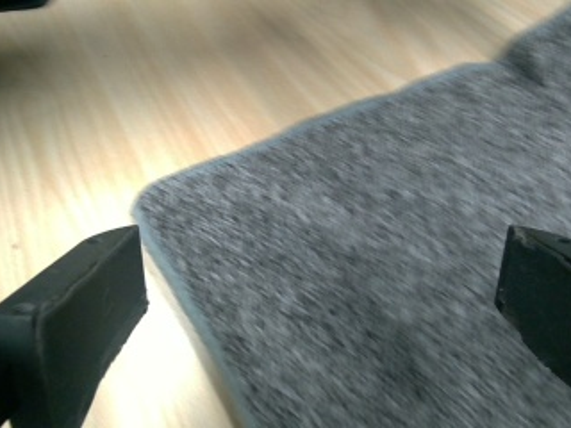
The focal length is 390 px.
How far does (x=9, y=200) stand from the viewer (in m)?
0.162

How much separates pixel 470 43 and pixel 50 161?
0.679 ft

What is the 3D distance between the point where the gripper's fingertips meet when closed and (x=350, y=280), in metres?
0.037

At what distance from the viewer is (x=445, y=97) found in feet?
0.585

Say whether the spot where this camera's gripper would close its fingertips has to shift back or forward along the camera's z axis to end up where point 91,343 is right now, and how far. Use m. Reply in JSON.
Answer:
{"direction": "back", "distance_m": 0.044}

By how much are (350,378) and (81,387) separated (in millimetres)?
87

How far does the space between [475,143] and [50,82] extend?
20.3cm

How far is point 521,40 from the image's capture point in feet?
0.632

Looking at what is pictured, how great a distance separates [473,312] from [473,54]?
129mm

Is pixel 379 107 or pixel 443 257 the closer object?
pixel 443 257

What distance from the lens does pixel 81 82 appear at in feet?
0.625

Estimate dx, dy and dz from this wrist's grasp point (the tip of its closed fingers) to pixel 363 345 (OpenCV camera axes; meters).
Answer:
(0.017, 0.038, 0.019)

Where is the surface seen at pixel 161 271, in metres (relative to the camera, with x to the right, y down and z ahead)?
(-0.046, 0.022, 0.145)

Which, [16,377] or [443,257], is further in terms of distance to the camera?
[443,257]

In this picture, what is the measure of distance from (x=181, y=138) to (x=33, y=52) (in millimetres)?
104

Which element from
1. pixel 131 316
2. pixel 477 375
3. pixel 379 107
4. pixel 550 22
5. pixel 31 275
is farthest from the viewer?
pixel 550 22

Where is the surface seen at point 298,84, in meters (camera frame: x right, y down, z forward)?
(0.006, -0.062, 0.185)

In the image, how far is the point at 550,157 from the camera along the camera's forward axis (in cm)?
16.2

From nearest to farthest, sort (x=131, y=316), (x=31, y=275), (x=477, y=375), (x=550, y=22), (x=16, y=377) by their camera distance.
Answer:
(x=16, y=377), (x=131, y=316), (x=477, y=375), (x=31, y=275), (x=550, y=22)

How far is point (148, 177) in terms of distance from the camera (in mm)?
165

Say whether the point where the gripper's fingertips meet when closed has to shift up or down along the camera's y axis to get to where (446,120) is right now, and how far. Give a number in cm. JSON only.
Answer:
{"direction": "up", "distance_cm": 4.8}

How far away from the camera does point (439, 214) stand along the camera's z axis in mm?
152

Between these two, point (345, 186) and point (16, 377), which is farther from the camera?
point (345, 186)

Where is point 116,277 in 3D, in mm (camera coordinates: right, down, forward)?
(-33, 12, 76)

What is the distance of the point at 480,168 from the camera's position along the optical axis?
0.527ft

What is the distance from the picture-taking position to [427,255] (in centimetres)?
14.5

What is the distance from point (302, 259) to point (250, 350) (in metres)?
0.037
